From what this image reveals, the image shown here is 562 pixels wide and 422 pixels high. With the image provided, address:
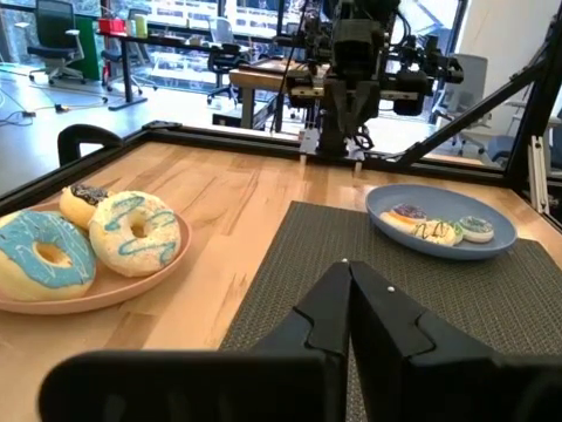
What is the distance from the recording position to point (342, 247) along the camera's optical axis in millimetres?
457

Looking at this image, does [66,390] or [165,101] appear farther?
[165,101]

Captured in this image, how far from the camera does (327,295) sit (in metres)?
0.081

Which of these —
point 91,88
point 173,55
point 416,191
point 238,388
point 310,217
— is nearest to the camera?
point 238,388

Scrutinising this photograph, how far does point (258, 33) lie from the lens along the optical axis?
148.75 inches

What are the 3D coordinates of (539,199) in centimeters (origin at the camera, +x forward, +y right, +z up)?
(63.2, 46.0, 2.0)

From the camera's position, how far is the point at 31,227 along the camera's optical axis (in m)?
0.316

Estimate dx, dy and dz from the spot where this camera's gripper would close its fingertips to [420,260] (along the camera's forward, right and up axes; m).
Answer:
(0.333, 0.148, -0.039)

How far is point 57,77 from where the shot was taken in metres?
5.034

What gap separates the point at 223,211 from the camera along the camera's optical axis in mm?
521

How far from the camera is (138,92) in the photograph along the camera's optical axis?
4.611 metres

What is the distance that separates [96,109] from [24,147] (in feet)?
3.085

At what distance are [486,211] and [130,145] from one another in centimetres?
61.7

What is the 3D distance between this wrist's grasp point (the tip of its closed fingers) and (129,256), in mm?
284

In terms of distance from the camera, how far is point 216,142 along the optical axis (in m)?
0.778

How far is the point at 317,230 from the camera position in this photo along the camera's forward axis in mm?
494

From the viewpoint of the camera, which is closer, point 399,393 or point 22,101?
point 399,393

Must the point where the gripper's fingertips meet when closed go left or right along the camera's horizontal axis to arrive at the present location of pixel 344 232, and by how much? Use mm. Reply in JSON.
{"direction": "right", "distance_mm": 64}

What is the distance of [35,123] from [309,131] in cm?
423.6

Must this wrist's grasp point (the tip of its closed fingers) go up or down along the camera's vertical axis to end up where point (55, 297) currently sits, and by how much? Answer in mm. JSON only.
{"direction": "down", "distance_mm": 46}

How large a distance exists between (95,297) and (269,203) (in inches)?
11.43

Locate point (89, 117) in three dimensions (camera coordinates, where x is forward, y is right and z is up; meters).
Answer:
(3.814, -1.822, 0.892)

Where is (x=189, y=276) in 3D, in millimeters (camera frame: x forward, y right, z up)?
(386, -90, -65)

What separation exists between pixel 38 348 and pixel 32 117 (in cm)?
470.6

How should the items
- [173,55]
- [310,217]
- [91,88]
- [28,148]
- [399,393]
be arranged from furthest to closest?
[91,88], [173,55], [28,148], [310,217], [399,393]

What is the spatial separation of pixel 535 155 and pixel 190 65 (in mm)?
4144

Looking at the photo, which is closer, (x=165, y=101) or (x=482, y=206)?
(x=482, y=206)
